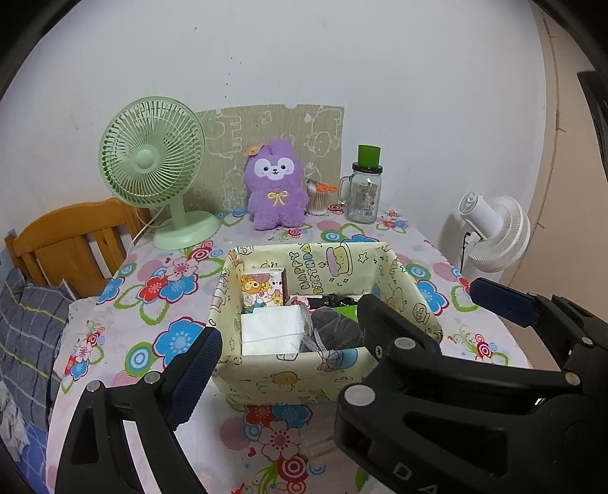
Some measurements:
Operator: What's the range from the camera to the green desk fan at (152, 167)? No need to be exact.
Robot: Approx. 31cm
Operator: How much more distant than the spot at (372, 251) is the cotton-swab cup at (317, 196)? No need to be exact.
Robot: Approx. 27cm
Operator: Of the spot at (176, 252) and the grey soft pouch at (334, 333), which has the smaller depth?
Robot: The grey soft pouch at (334, 333)
Operator: camera to the cartoon carton at (262, 291) distance pls
No need to be exact.
Robot: Approx. 26cm
Operator: From this vantage point, how far off is the yellow cartoon-print fabric box at (403, 281)? No need to be exact.
Robot: Approx. 23cm
Operator: ok so the white folded cloth at (272, 330) and the purple plush at (276, 190), which one is further away from the camera in this shot
Robot: The purple plush
Operator: What depth does the camera see the spot at (186, 415) at? No need to be exact.
Robot: Approx. 7cm
Operator: distance from camera to the spot at (236, 344)? No need to be exact.
Robot: Approx. 22cm
